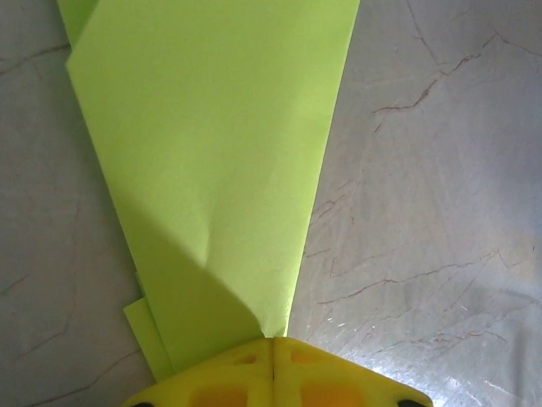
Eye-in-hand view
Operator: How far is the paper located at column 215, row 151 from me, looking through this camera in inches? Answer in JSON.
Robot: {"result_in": 2.8}
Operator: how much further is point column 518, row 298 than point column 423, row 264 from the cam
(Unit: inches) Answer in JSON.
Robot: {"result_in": 2.4}
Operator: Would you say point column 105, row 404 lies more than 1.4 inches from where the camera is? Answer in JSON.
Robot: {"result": true}
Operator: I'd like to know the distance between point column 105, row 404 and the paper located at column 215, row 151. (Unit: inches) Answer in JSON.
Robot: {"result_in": 2.0}
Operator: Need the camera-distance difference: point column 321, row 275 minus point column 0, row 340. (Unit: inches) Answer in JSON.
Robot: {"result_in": 1.7}
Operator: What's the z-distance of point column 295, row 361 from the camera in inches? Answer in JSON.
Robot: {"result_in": 3.1}
